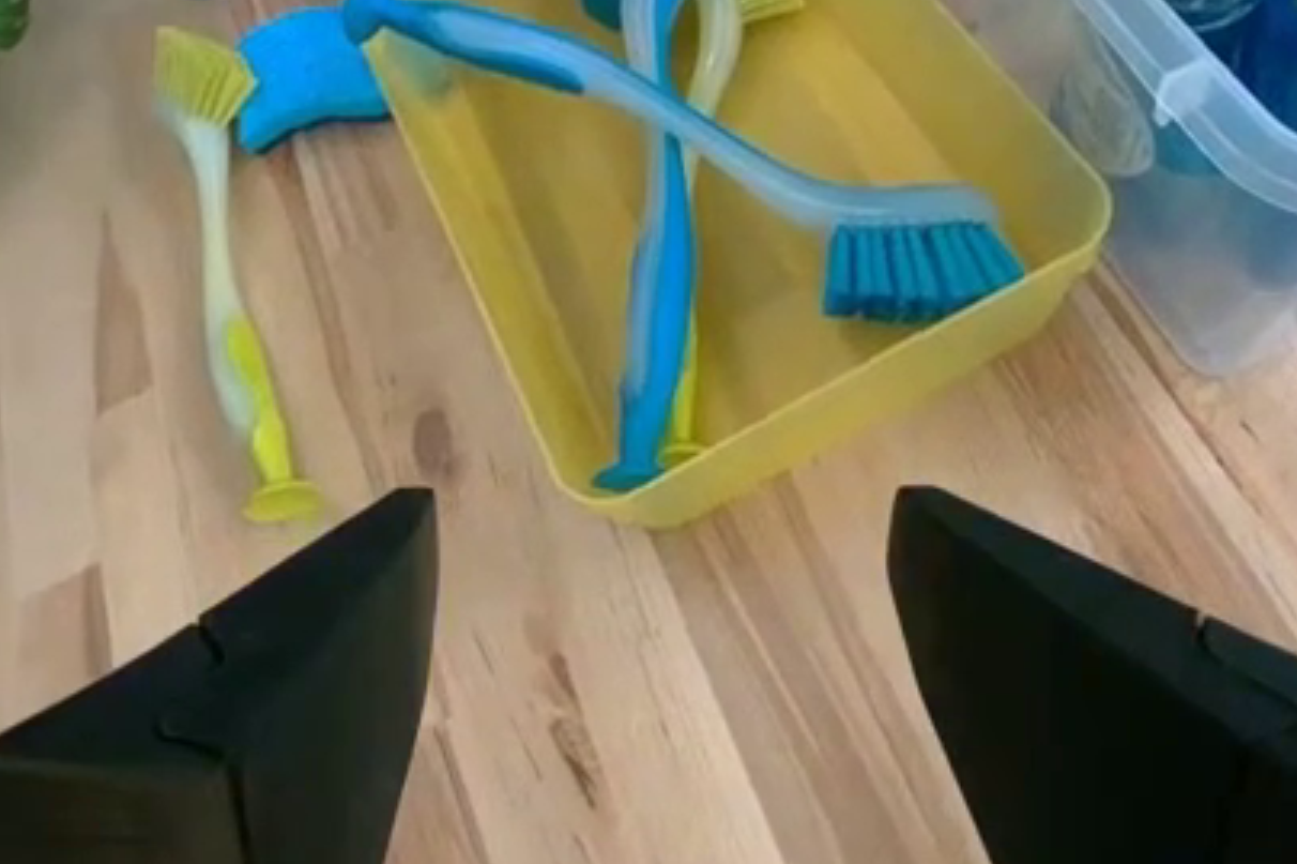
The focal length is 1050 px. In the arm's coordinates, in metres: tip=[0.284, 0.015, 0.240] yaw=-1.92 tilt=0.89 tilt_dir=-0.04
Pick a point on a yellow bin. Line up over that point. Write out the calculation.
Yellow bin: pixel (1000, 309)
Spot straight below the gripper: (901, 751)
Offset right in the image ≈ 0.048 m
Offset up in the image ≈ 0.116 m
Image right, in the arm's axes = (cos(yaw), sin(yaw)) = (cos(-1.92), sin(-1.92)) = (-0.342, -0.940)
Image up, in the arm's axes = (-sin(yaw), cos(yaw)) = (0.940, -0.342)
Move = offset right * image right + offset up * image up = 0.048 * (-0.342, -0.940) + 0.116 * (0.940, -0.342) = (0.093, -0.085) m
New position = tip + move = (0.284, 0.015) + (0.093, -0.085) = (0.377, -0.070) m
Distance to move = sqrt(0.093^2 + (-0.085)^2) = 0.126 m
Lined up already (within 0.02 m)? 0.126 >= 0.02, so no
